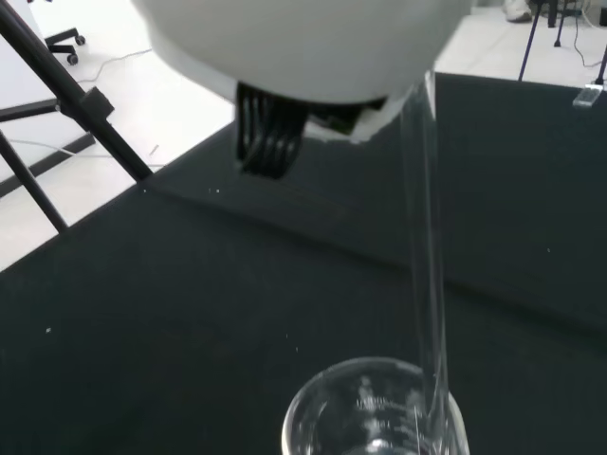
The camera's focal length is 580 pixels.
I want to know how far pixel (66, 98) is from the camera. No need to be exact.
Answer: about 570 mm
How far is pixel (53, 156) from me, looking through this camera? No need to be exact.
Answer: about 2283 mm
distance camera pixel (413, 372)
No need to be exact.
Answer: about 235 mm
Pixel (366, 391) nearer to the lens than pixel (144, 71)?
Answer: yes
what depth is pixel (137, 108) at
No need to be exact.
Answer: about 2661 mm
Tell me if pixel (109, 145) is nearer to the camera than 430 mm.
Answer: no
